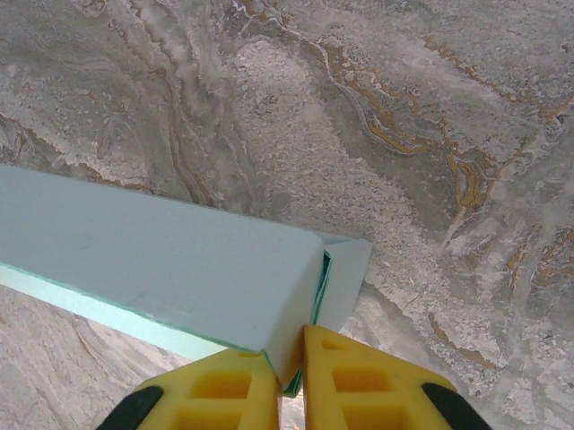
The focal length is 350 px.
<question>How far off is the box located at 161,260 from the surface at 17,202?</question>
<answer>7.4 cm.</answer>
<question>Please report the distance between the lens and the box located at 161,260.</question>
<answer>9.7 cm.</answer>
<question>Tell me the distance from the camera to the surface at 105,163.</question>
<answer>25.1 cm.</answer>
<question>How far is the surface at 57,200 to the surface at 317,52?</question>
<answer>15.5 cm.</answer>
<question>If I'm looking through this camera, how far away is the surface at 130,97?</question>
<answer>24.6 cm.</answer>
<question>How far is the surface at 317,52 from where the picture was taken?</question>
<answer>20.3 cm.</answer>
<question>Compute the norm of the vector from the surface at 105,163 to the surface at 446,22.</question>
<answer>23.4 cm.</answer>
